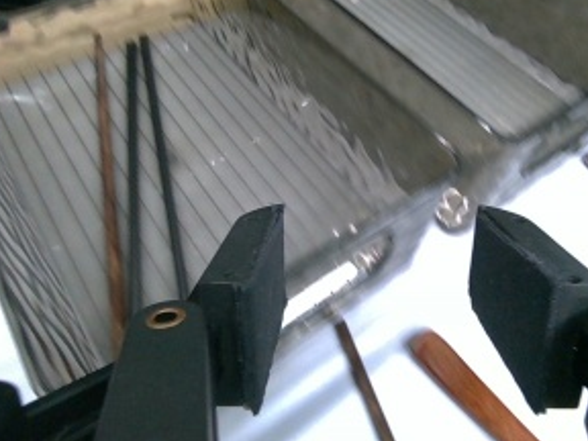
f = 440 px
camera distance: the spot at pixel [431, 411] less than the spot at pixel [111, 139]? Yes
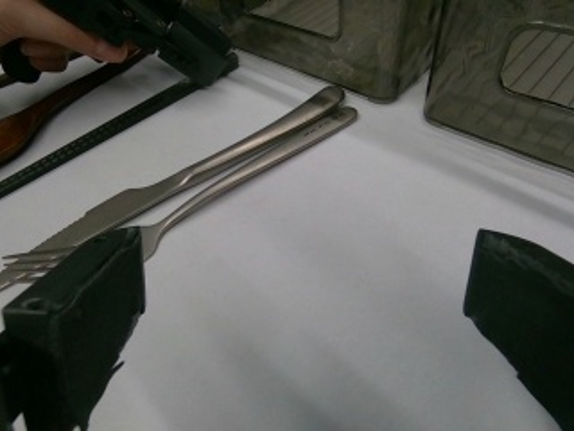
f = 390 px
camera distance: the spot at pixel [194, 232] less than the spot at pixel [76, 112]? Yes
